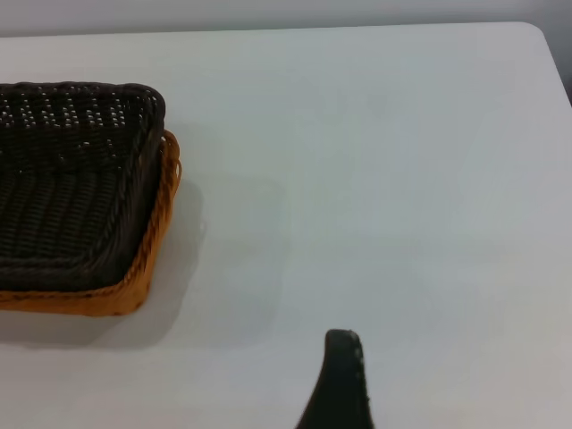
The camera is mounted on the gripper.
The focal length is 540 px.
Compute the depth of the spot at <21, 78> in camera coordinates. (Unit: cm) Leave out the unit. 69.1
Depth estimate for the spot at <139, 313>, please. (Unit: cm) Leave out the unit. 51.3
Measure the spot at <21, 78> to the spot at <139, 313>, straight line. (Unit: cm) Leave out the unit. 37.5
